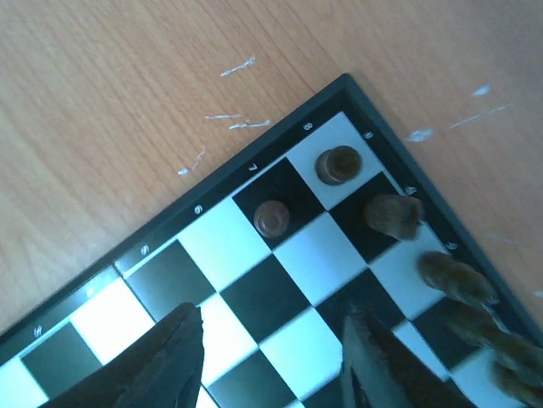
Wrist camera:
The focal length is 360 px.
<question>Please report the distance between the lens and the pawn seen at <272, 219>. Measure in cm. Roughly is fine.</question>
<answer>about 14 centimeters</answer>
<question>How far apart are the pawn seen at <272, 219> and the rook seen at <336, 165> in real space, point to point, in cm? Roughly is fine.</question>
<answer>about 3 centimeters</answer>
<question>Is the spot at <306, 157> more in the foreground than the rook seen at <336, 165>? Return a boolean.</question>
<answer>false</answer>
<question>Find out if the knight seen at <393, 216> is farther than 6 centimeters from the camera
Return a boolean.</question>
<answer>true</answer>
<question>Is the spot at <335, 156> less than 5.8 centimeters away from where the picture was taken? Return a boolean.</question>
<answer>false</answer>
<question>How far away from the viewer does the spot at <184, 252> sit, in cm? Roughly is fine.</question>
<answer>about 17 centimeters</answer>
